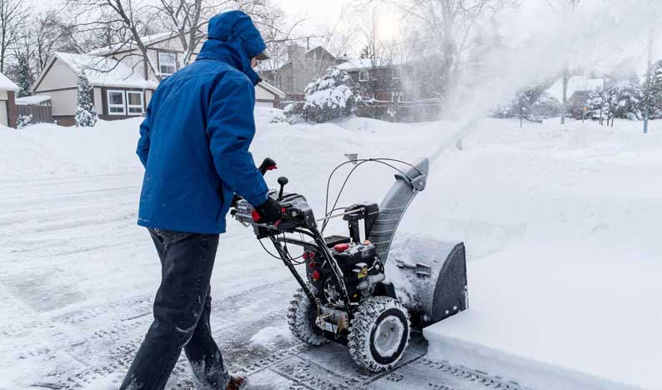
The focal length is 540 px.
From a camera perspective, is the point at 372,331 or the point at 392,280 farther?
the point at 392,280

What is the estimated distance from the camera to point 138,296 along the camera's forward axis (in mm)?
4895

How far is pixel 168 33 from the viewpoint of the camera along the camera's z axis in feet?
101

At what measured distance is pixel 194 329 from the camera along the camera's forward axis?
9.43ft

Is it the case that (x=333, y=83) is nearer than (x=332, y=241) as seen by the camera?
No

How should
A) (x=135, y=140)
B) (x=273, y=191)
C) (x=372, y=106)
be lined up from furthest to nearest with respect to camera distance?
(x=372, y=106) → (x=135, y=140) → (x=273, y=191)

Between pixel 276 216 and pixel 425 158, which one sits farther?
pixel 425 158

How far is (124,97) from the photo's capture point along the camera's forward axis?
1305 inches

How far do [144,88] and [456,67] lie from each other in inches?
897

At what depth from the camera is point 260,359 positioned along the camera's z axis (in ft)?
12.0

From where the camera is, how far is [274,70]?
162 ft

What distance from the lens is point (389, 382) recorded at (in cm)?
334

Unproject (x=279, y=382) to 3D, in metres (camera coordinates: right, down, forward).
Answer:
(-0.32, 1.16, 3.36)

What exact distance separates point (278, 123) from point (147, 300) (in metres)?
13.9

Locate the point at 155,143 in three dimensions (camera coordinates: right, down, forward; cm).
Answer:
(-88, -26, 271)

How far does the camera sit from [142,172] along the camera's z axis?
14.5 m

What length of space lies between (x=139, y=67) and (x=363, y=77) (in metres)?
17.1

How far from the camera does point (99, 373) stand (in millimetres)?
3459

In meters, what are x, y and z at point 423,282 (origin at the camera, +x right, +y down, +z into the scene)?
(0.65, 0.62, 3.84)

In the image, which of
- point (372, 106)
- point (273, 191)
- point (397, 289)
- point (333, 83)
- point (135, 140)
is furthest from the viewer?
point (372, 106)

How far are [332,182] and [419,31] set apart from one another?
13111 millimetres

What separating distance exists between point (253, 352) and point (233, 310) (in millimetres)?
842

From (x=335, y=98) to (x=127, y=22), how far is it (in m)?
8.98
